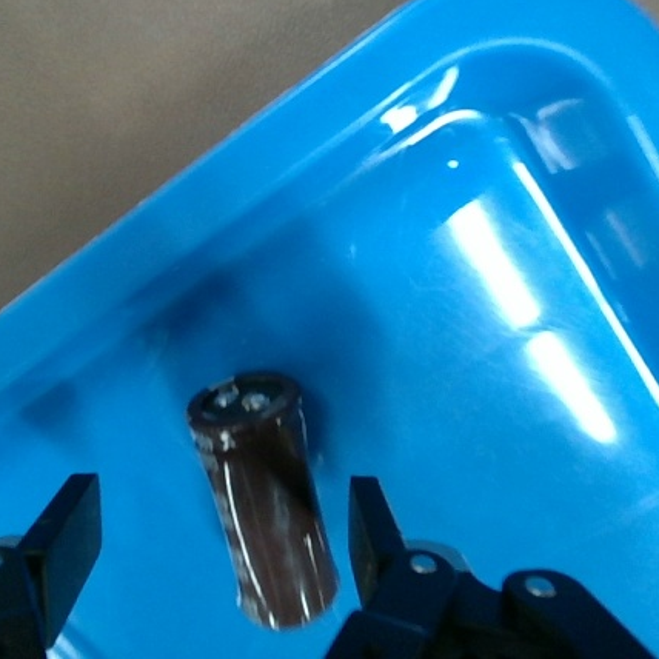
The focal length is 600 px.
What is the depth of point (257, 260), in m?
0.151
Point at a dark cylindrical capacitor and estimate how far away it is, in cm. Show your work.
Position in the image: (247, 421)
Edge pixels: (238, 377), (288, 626)
Apparent size = sqrt((288 - 238)^2 + (626 - 377)^2) = 254 px
Physical size ≈ 6.4 cm
Distance from the camera = focal length * physical size / apparent size = 600 * 6.4 / 254 = 15.1 cm
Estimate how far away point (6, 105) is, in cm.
14.9
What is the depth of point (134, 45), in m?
0.143
